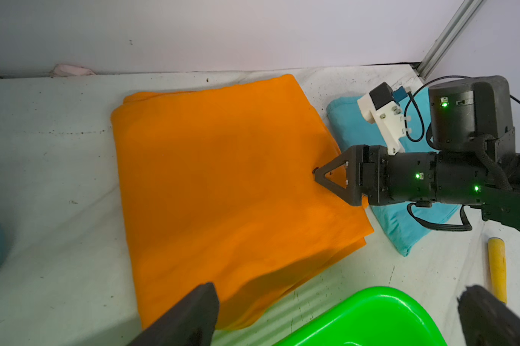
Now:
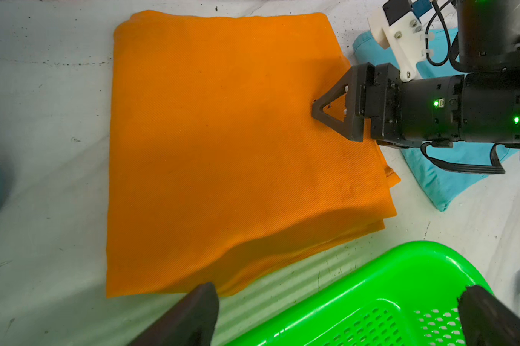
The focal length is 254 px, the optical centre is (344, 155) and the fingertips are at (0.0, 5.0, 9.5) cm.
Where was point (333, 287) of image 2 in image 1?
[302, 331]
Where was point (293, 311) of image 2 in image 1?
out of view
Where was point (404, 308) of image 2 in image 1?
out of view
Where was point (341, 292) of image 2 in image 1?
[309, 334]
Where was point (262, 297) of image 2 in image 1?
out of view
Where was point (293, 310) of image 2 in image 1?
out of view
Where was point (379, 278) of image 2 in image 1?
[343, 320]
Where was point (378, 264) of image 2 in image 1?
[342, 308]
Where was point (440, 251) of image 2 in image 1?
[399, 297]
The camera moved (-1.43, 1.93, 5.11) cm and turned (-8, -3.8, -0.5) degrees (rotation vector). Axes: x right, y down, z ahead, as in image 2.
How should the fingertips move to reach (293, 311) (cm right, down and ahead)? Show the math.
Match in image 1: out of view, so can't triangulate
Depth by eye ≈ 16.0 cm
Right of the camera ≈ -3.2 cm
Down from the camera ≈ 9.2 cm
From the fingertips = (right, down, depth) − fingertips = (-3.2, 9.2, 16.0) − (0.0, 5.0, 9.5) = (-3.2, 4.2, 6.5) cm
Between the fingers? no
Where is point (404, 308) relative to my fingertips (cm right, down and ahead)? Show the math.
Match in image 1: out of view, so can't triangulate
Depth by eye ≈ 27.0 cm
Right of the camera ≈ 6.4 cm
Down from the camera ≈ 15.3 cm
From the fingertips = (right, down, depth) − fingertips = (6.4, 15.3, 27.0) − (0.0, 5.0, 9.5) = (6.4, 10.3, 17.5) cm
Between the fingers? no
